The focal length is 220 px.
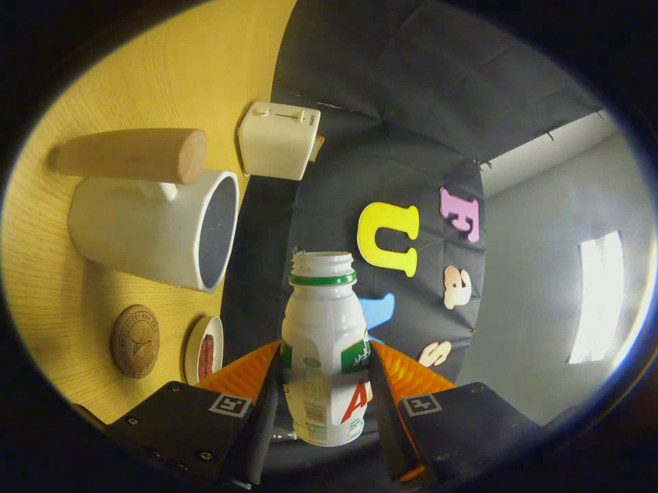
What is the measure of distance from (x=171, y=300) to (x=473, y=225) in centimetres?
113.1

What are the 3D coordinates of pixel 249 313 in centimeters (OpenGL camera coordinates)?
(-26.0, -25.2, -67.5)

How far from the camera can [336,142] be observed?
0.760m

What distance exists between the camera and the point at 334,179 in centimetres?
75.8

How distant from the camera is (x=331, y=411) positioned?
0.321 feet

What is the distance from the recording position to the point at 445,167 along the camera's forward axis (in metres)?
0.878

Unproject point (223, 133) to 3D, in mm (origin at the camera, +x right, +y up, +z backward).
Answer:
(-162, 201, -277)

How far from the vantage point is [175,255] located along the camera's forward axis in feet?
0.238

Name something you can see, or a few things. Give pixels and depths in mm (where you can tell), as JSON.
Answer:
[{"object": "small cream toaster", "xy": [279, 140], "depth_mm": 354}, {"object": "coaster", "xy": [136, 340]}, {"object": "wooden table", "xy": [173, 68]}, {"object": "cup", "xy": [156, 230], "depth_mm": 69}, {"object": "bottle", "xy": [324, 348], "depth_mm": 101}, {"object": "little round white dish", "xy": [203, 348]}]

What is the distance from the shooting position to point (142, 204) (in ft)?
0.213

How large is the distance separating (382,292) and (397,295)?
0.225ft

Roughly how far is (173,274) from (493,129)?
1.103 meters

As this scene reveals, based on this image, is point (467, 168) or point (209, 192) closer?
point (209, 192)

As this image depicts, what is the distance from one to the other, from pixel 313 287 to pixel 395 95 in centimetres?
82.8

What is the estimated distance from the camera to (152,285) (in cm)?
16.3

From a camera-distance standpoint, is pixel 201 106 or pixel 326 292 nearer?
pixel 326 292

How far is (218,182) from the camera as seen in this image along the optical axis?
8.2 cm

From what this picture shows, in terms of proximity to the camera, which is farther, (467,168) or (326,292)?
(467,168)
